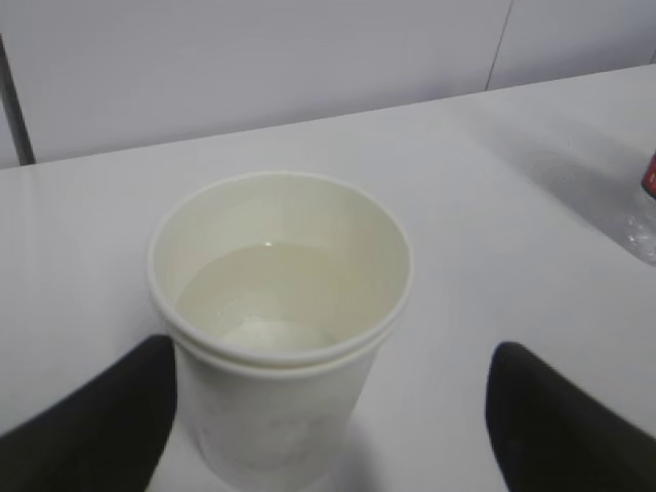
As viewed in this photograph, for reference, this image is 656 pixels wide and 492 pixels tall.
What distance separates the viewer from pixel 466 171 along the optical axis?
37.2 centimetres

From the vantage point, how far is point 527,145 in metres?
0.41

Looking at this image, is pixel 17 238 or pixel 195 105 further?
pixel 195 105

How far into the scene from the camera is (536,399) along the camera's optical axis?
9.7 centimetres

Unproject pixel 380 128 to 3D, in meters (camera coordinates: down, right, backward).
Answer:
(-0.082, 0.043, -0.412)

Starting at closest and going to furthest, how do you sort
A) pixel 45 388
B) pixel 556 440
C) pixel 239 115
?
pixel 556 440, pixel 45 388, pixel 239 115

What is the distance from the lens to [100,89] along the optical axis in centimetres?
33.7

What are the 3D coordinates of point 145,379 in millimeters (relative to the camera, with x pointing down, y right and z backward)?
(30, -36, -100)

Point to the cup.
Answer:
[278,339]

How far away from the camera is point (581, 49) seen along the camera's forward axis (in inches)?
21.25

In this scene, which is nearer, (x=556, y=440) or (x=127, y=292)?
(x=556, y=440)

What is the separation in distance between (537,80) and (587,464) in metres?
0.53

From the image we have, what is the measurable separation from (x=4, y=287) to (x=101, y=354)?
0.07m

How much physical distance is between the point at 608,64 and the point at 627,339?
0.43 m

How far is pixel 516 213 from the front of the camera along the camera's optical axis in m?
0.34

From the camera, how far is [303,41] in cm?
38.4

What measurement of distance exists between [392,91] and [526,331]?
0.27 meters

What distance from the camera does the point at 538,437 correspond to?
0.10m
